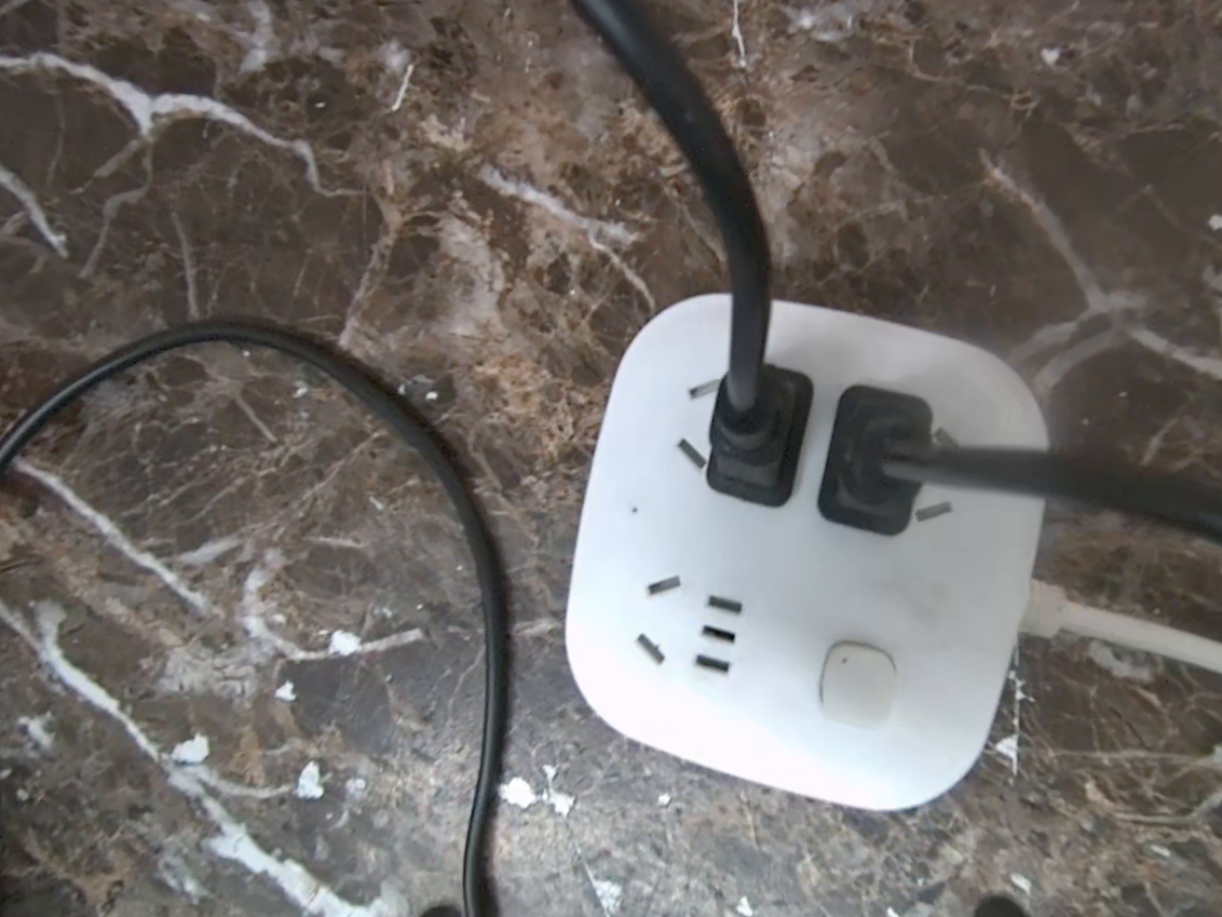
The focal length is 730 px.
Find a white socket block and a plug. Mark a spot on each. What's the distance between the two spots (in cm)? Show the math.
White socket block: pixel (788, 648), depth ≈ 15.8 cm
Plug: pixel (882, 422), depth ≈ 14.8 cm
Offset in the image plane ≈ 4.8 cm
Depth offset = 15.8 − 14.8 = 1.0 cm
Distance = √(offset in the image plane² + depth offset²) = √(4.8² + 1.0²) = 4.9 cm
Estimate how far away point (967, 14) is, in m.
0.18
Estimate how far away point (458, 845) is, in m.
0.20
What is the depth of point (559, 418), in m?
0.20
